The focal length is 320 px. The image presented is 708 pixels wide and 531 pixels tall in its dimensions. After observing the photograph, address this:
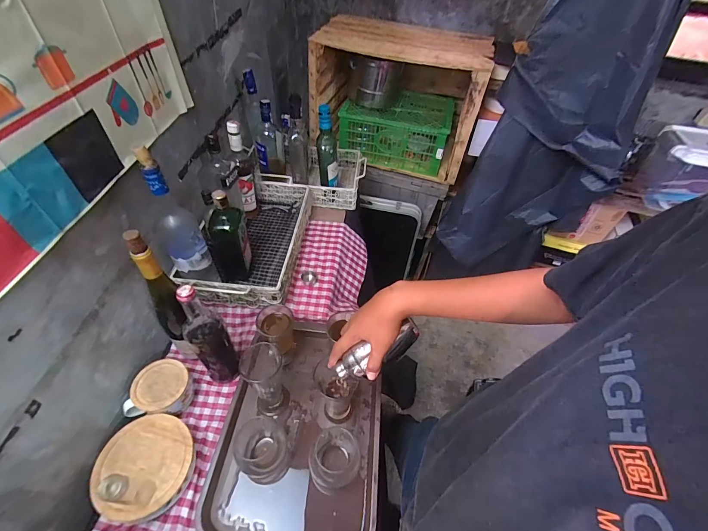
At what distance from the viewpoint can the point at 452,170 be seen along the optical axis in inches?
47.35

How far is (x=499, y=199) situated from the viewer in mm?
1227

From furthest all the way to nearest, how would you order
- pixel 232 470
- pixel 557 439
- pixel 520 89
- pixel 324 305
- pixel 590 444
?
1. pixel 520 89
2. pixel 324 305
3. pixel 232 470
4. pixel 557 439
5. pixel 590 444

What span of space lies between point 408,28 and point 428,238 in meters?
0.84

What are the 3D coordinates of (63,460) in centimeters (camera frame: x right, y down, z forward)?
(-45.1, 30.3, 50.3)

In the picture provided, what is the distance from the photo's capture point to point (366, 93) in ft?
3.86

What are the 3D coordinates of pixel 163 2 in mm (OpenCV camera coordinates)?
(-369, -509, 628)

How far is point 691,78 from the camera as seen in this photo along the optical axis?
114.4 cm

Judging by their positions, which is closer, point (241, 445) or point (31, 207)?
point (31, 207)

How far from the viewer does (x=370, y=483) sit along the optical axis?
0.59m

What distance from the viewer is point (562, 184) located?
3.697 feet

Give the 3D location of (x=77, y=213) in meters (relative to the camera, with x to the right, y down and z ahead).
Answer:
(-0.411, -0.077, 0.481)

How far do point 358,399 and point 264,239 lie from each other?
511mm

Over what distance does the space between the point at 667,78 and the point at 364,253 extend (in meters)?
1.27

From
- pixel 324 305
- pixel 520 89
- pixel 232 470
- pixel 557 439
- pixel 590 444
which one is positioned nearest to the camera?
pixel 590 444

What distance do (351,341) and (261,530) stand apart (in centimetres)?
36.4

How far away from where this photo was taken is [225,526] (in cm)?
54.4

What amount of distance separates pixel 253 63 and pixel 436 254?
3.587ft

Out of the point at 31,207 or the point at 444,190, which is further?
the point at 444,190

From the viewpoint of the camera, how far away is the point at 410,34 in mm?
1088

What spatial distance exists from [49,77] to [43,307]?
30.6 cm

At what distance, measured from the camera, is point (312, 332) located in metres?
0.78
